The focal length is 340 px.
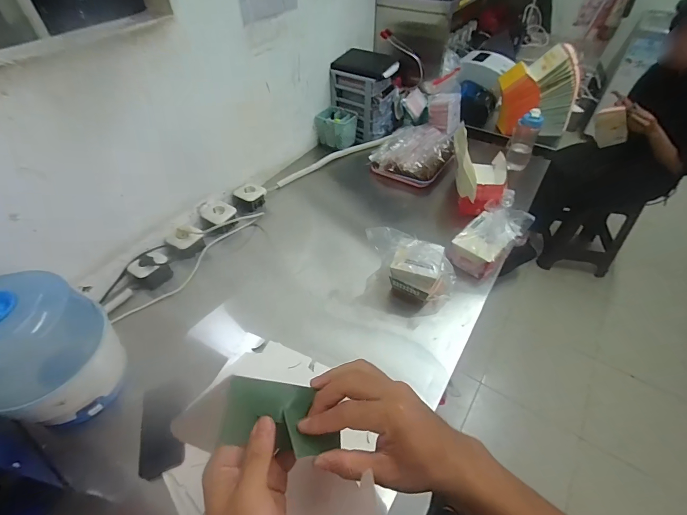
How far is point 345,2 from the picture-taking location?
1.15 meters

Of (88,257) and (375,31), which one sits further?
(375,31)

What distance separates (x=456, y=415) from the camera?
4.301ft

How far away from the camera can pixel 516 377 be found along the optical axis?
1595 millimetres

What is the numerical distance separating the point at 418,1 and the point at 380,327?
1142 mm

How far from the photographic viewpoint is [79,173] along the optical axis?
0.73 m

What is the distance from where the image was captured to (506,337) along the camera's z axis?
1.71 m

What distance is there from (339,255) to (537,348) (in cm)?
116.5

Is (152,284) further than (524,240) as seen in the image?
No

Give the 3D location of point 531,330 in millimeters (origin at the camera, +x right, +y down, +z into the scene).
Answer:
(962, 372, 1762)

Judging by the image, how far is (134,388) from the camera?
858 mm

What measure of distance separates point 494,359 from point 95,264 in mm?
1618

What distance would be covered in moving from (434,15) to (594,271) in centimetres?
156.1

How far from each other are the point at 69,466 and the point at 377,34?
1588mm

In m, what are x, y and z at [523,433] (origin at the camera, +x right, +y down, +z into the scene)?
(0.792, 0.779, 1.520)

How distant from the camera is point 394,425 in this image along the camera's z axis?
0.934ft

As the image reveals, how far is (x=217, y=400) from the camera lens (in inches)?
12.26

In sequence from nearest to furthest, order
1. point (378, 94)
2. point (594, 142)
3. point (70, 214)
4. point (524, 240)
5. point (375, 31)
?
1. point (70, 214)
2. point (378, 94)
3. point (375, 31)
4. point (594, 142)
5. point (524, 240)

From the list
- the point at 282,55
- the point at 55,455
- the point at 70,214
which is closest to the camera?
the point at 55,455

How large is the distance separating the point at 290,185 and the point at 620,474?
1.66m

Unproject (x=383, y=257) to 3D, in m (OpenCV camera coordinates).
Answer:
(0.101, 0.001, 0.870)

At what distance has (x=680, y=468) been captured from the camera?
1.27m

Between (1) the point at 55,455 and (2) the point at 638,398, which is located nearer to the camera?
(1) the point at 55,455
